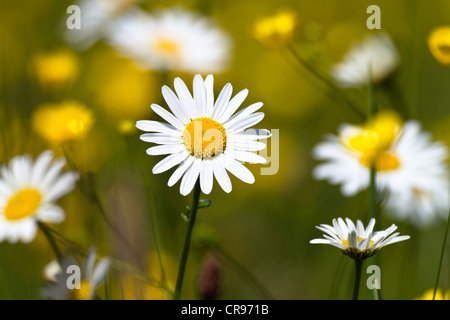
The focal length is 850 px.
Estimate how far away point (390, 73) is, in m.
0.393
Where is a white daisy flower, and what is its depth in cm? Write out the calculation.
Pixel: (205, 135)
Opposite edges: (137, 122), (264, 147)
Size in pixels = sqrt((264 - 137)^2 + (147 - 122)^2) = 129 px
Physical size: about 3.9 cm
Depth = focal length * physical size / size in pixels = 850 * 3.9 / 129 = 25.7 cm
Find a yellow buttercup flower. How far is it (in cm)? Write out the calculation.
Pixel: (62, 121)
Opposite edges: (32, 123), (94, 120)
Size in pixels = sqrt((94 - 32)^2 + (123 - 120)^2) = 62 px
Physical size: about 2.6 cm
Depth = focal length * physical size / size in pixels = 850 * 2.6 / 62 = 35.6 cm
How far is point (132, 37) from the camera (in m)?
0.447
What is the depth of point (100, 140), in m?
0.525
